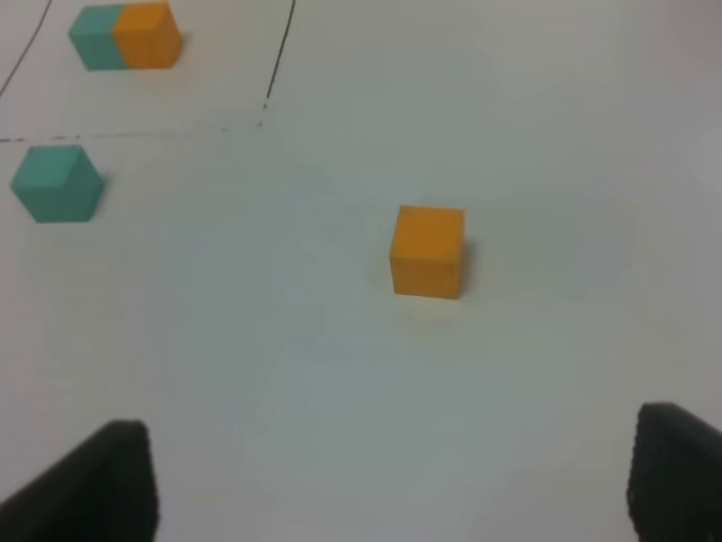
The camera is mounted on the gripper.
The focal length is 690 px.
Looking through the camera, point <616, 40> is about 56 centimetres away.
The distance from the camera to point <254, 111> is 55 centimetres.
Of point <384, 513> and point <679, 94>, the more remote from the camera is point <679, 94>.
In this photo, of point <8, 237> and point <564, 412>, the more distant one is point <8, 237>.
